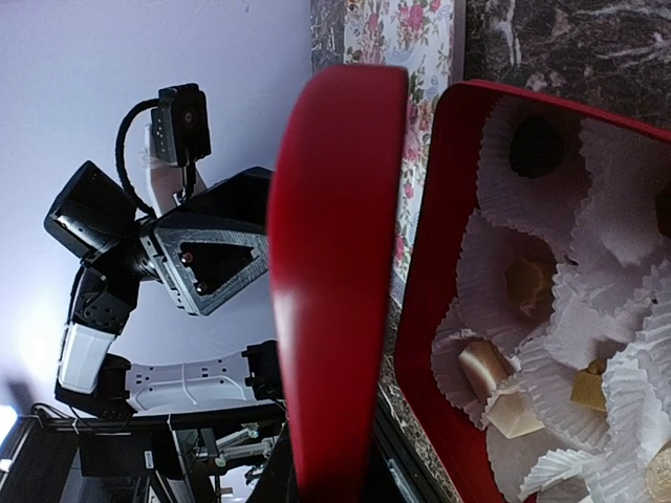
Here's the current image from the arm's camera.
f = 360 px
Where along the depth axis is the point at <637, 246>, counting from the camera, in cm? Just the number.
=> 9.7
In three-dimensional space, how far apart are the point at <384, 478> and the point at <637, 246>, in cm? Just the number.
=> 11.9
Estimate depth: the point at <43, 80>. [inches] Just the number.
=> 19.1
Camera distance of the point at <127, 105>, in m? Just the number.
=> 0.551
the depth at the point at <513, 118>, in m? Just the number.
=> 0.148
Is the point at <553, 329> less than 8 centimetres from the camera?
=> Nope.
